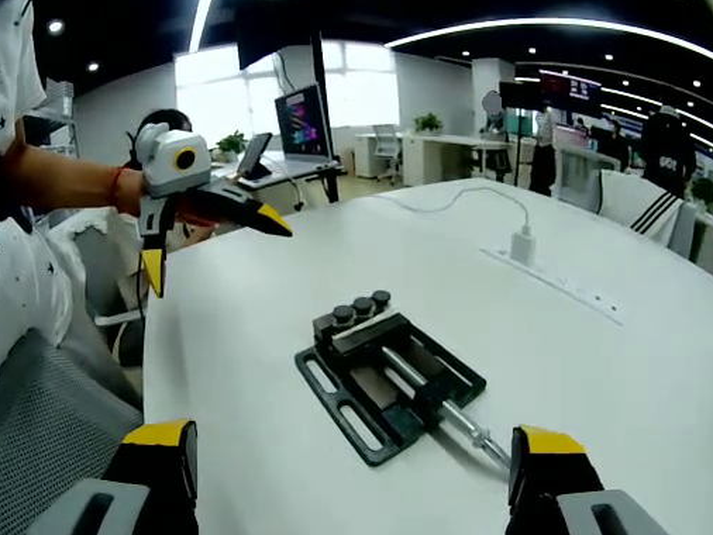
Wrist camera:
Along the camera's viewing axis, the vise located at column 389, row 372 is 261 mm out.
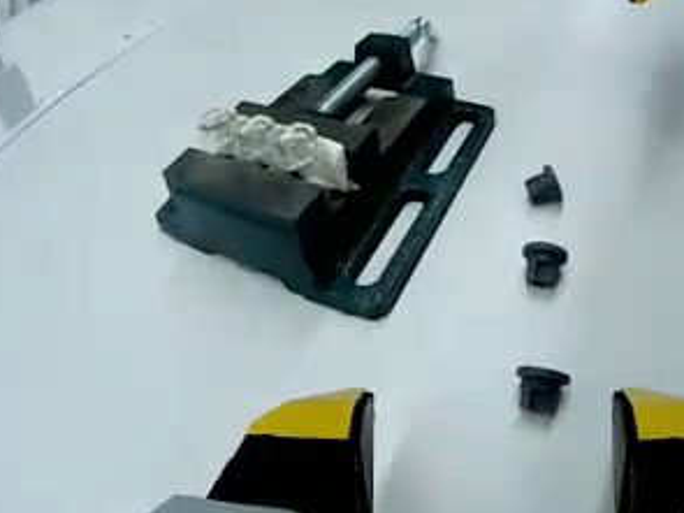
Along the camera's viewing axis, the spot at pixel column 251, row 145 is 200 mm out.
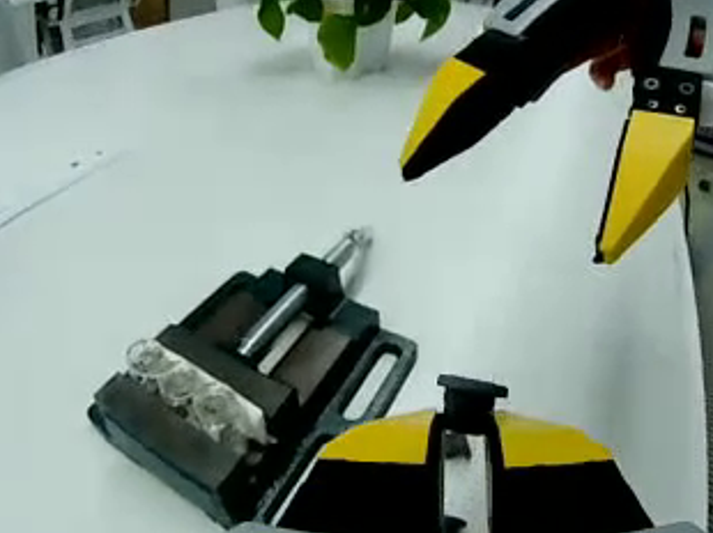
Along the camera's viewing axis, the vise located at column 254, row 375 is 218 mm out.
